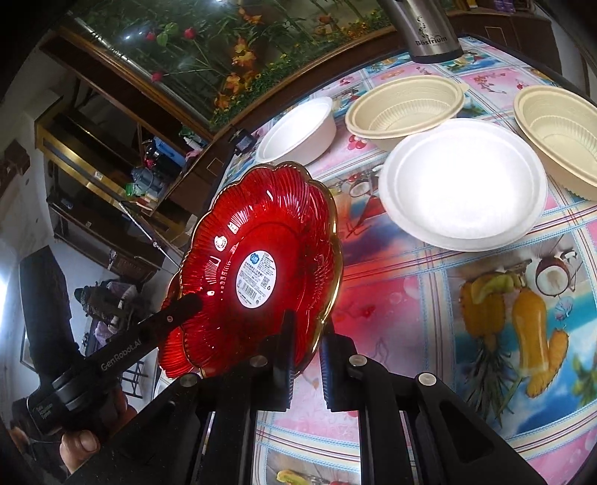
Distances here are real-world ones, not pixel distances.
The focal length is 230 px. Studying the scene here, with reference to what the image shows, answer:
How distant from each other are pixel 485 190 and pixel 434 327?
0.125 metres

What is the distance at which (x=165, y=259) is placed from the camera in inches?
130.74

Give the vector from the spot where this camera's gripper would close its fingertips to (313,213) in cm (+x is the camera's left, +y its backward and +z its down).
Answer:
(-0.4, -0.7, -6.2)

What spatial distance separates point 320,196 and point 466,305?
121 millimetres

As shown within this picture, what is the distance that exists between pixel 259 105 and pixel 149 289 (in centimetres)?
352.8

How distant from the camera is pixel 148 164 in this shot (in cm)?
157.2

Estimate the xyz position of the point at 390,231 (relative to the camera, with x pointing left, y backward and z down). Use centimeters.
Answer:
(-7.6, -19.3, -2.3)

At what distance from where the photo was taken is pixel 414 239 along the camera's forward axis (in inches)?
6.87

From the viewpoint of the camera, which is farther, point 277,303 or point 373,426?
point 277,303

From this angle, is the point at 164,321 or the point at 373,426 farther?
the point at 164,321

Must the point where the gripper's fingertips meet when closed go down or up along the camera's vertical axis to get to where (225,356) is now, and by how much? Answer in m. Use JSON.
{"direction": "down", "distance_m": 0.039}

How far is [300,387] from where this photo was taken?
171 millimetres

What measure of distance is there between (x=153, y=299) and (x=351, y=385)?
3.711 metres

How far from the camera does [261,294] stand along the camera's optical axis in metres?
0.159

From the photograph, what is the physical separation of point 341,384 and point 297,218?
109mm

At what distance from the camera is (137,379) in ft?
7.137

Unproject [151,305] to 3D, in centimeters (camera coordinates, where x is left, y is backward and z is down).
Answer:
(231.7, -285.7, 73.7)

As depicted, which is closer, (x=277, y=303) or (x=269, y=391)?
(x=269, y=391)

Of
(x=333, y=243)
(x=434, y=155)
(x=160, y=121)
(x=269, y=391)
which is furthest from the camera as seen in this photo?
(x=160, y=121)

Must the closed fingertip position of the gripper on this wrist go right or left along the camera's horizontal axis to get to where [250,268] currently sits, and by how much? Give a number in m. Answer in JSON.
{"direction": "left", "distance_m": 0.043}

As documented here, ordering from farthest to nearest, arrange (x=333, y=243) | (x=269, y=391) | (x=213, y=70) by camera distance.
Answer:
(x=213, y=70) > (x=333, y=243) > (x=269, y=391)

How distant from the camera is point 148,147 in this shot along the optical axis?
1.420 m

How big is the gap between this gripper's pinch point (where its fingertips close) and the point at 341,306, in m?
0.068

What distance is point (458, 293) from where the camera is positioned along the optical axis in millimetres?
133

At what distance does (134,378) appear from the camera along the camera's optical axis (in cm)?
215.3

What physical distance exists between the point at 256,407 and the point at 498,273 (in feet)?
0.542

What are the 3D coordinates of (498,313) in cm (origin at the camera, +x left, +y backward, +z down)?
(-12.7, -10.7, 3.7)
